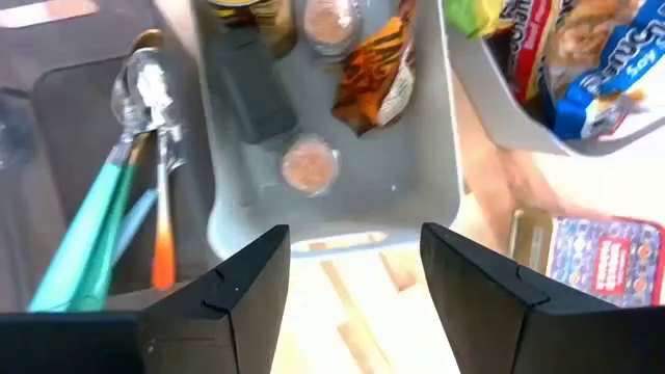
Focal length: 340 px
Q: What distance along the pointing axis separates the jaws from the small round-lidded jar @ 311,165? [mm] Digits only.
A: 100
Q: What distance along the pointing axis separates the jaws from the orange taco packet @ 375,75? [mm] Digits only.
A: 111
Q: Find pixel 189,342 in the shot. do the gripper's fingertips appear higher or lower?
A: Higher
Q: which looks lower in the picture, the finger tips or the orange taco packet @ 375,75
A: The finger tips
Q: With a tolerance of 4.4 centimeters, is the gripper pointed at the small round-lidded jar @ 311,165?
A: Yes
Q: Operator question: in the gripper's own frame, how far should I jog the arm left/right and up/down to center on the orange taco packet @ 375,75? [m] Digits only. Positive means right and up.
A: 0.015, 0.046
